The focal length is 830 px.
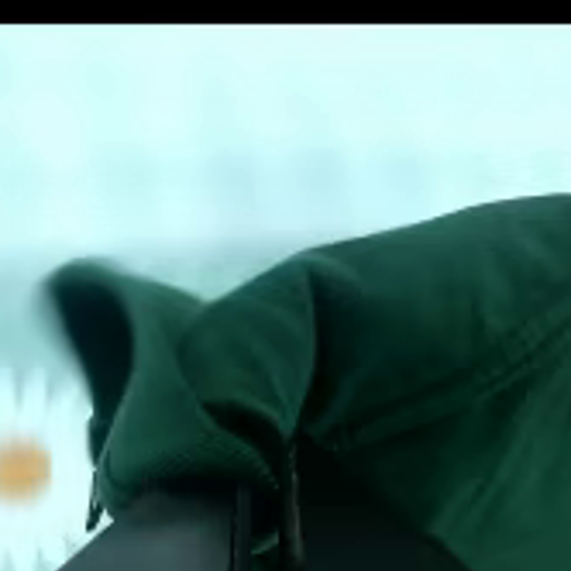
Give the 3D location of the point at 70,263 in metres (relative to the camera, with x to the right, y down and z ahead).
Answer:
(-0.131, -0.014, 0.503)

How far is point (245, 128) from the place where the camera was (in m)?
0.596

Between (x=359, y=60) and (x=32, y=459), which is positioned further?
(x=359, y=60)

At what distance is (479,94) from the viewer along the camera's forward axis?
2.330 feet

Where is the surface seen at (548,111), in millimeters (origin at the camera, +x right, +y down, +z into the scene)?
(233, -154, 742)

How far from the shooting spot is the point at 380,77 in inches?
26.28

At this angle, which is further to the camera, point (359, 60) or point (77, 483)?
point (359, 60)

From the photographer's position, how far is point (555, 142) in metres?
0.736

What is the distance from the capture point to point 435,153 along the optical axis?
668mm

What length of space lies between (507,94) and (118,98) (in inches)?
13.71

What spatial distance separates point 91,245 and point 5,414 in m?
0.118

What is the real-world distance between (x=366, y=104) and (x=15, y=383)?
13.64 inches

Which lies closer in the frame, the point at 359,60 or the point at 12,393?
the point at 12,393

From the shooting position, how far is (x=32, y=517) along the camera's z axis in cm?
45.0

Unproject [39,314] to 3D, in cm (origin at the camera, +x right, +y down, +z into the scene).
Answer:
(-14.5, 1.7, 48.5)

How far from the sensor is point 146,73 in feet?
1.886

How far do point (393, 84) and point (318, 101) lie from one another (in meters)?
0.076

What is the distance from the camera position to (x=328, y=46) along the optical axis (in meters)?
0.655

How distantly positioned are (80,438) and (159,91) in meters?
0.247

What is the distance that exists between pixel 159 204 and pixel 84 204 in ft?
0.164

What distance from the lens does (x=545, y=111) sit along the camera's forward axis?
741 millimetres
